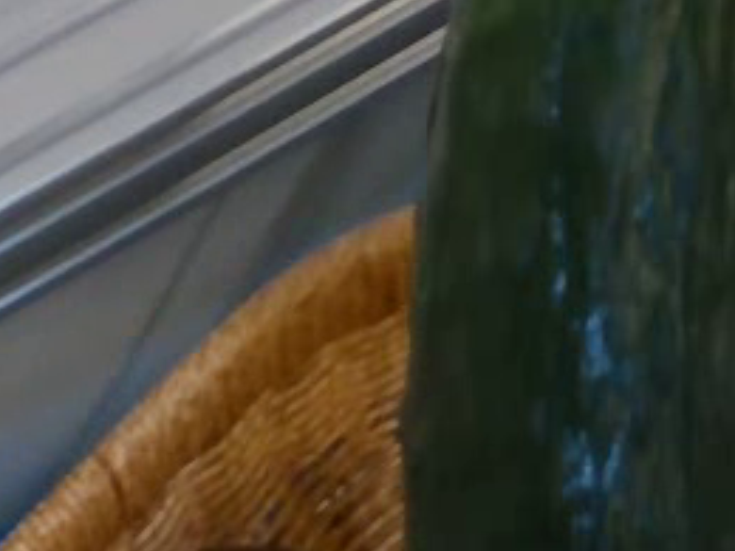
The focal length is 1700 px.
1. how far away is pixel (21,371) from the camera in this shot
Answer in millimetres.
~571 mm
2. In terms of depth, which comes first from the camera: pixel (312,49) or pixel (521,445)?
pixel (521,445)
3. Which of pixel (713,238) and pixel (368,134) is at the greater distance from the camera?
pixel (368,134)
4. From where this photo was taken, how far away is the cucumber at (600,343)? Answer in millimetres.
~135 mm
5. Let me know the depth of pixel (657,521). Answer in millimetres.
~137 mm
